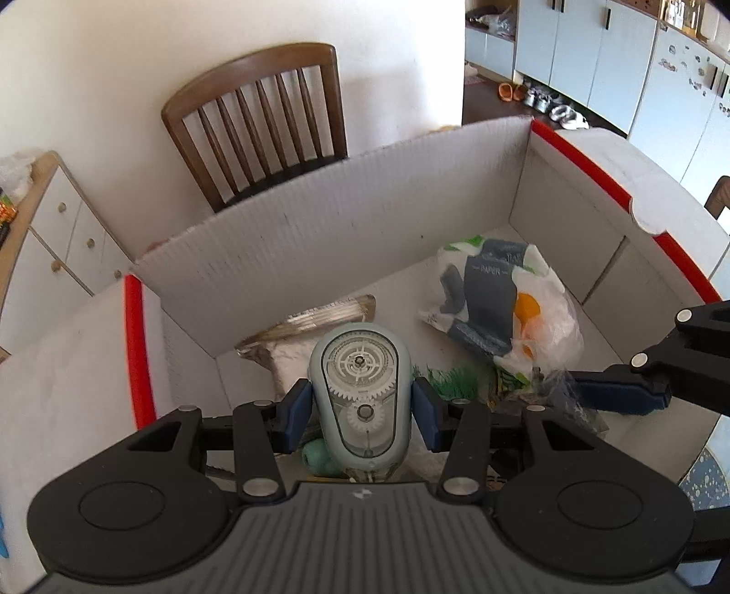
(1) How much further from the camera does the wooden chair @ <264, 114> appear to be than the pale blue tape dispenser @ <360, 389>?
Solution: Approx. 64cm.
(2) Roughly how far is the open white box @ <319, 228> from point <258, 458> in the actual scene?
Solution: Approx. 15cm.
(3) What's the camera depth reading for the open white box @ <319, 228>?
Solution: Approx. 20cm.
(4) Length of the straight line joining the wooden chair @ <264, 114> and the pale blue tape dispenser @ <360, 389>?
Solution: Approx. 88cm.
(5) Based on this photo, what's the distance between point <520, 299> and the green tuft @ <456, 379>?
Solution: Approx. 7cm.
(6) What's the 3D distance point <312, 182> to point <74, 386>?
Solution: Approx. 30cm.
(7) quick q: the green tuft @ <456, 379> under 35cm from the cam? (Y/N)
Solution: Y.
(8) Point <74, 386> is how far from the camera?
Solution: Approx. 24cm.
